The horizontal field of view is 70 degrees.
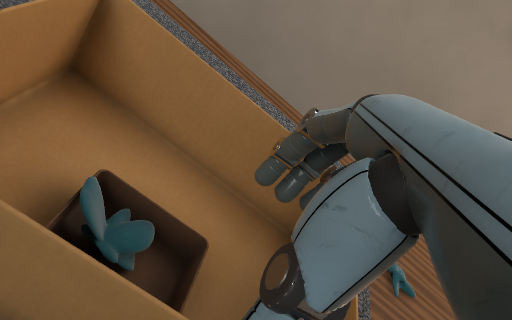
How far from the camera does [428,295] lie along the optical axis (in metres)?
0.765

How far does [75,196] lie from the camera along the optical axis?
1.107ft

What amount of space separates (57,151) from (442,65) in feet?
4.266

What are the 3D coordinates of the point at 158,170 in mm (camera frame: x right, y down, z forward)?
(-128, 14, 485)

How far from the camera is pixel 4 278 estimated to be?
9.65 inches

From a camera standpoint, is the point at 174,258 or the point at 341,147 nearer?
the point at 341,147

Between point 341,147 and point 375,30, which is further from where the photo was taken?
point 375,30

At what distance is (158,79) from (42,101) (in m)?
0.137

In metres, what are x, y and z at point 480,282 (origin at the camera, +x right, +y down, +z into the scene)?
(0.037, 0.020, 0.061)

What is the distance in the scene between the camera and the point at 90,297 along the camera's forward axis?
0.776ft

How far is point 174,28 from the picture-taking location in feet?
2.495

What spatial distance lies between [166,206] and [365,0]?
110.5 cm

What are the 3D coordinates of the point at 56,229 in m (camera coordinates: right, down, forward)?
(-0.190, 0.066, 0.350)

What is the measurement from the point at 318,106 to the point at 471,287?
1.461 meters

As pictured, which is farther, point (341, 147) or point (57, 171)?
point (57, 171)

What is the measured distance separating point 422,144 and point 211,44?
0.800m

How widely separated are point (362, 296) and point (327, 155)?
46.0 cm

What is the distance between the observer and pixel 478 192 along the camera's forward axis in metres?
0.069

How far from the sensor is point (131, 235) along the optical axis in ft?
1.208

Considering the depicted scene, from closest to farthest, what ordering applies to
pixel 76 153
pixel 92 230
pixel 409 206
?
1. pixel 409 206
2. pixel 92 230
3. pixel 76 153

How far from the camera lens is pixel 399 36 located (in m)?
1.287

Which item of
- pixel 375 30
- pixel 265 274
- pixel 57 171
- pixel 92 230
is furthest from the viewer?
pixel 375 30

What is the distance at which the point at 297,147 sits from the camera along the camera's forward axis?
8.58 inches
